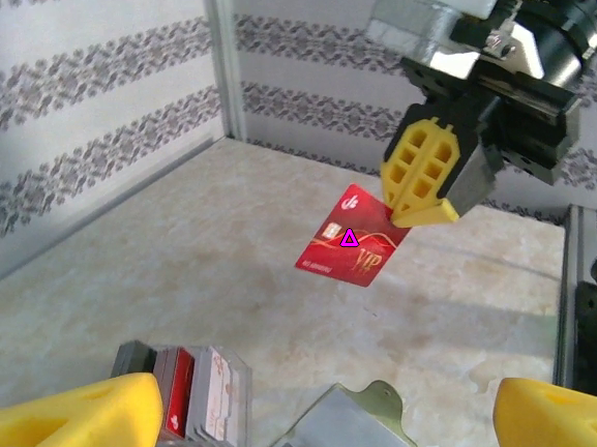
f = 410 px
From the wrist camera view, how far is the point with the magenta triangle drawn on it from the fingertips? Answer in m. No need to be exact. around 0.14 metres
